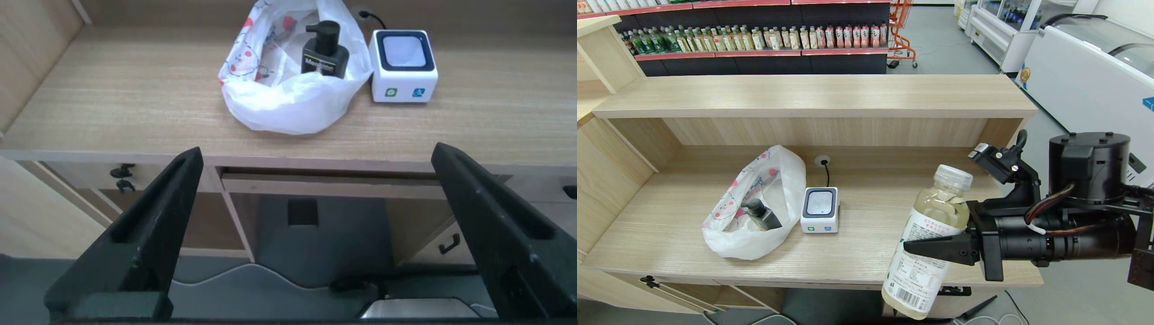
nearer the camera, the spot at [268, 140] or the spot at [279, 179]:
The spot at [268, 140]
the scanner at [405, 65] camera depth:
47.3 centimeters
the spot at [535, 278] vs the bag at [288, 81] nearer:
The spot at [535, 278]
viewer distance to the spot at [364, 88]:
52.7 centimeters
